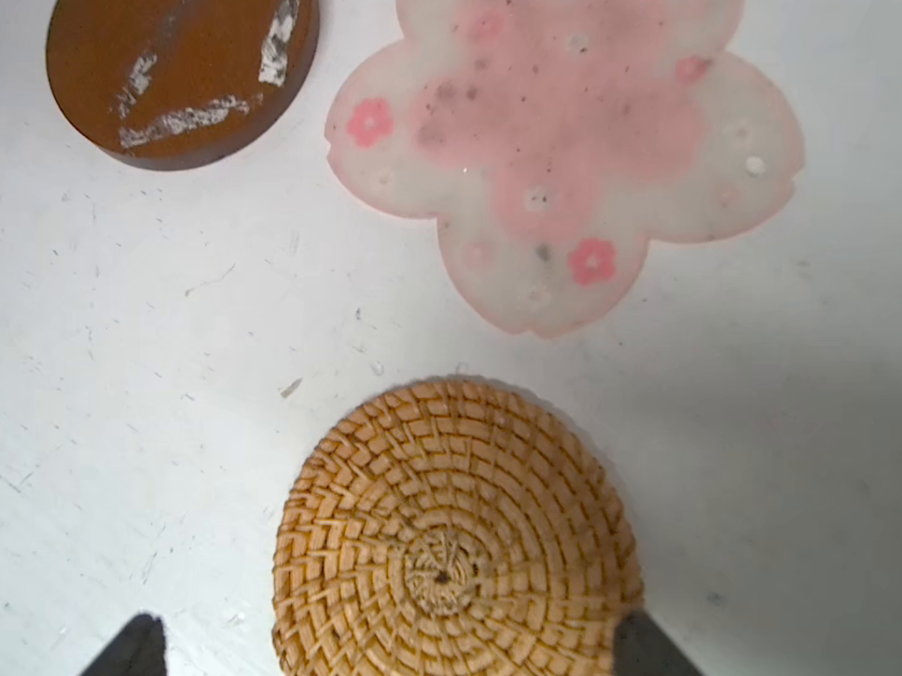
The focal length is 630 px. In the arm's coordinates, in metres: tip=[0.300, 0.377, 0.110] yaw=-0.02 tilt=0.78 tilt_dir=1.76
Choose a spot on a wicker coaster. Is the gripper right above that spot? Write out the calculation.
Wicker coaster: at (459, 579)
Where the gripper would land: (447, 567)
Offset right in the picture ≈ 0.003 m
Offset up in the picture ≈ -0.003 m
Picture right, in the arm's axes = (cos(yaw), sin(yaw)) = (cos(-0.02), sin(-0.02)) = (1.000, -0.020)
Picture up, in the arm's axes = (-sin(yaw), cos(yaw)) = (0.020, 1.000)
Move = offset right * picture right + offset up * picture up = 0.003 * (1.000, -0.020) + (-0.003) * (0.020, 1.000) = (0.003, -0.003) m
New position = tip + move = (0.300, 0.377) + (0.003, -0.003) = (0.303, 0.374) m
Length of the move = sqrt(0.003^2 + (-0.003)^2) = 0.004 m
Lined up (within 0.02 m)? 0.004 < 0.02, so yes
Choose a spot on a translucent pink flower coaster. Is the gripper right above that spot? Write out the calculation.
Translucent pink flower coaster: at (558, 120)
Where the gripper would land: (447, 567)
Offset right in the picture ≈ 0.041 m
Offset up in the picture ≈ 0.134 m
Picture right, in the arm's axes = (cos(yaw), sin(yaw)) = (cos(-0.02), sin(-0.02)) = (1.000, -0.020)
Picture up, in the arm's axes = (-sin(yaw), cos(yaw)) = (0.020, 1.000)
Move = offset right * picture right + offset up * picture up = 0.041 * (1.000, -0.020) + 0.134 * (0.020, 1.000) = (0.044, 0.133) m
New position = tip + move = (0.300, 0.377) + (0.044, 0.133) = (0.344, 0.510) m
Length of the move = sqrt(0.044^2 + 0.133^2) = 0.140 m
Lined up (within 0.02 m)? 0.140 >= 0.02, so no
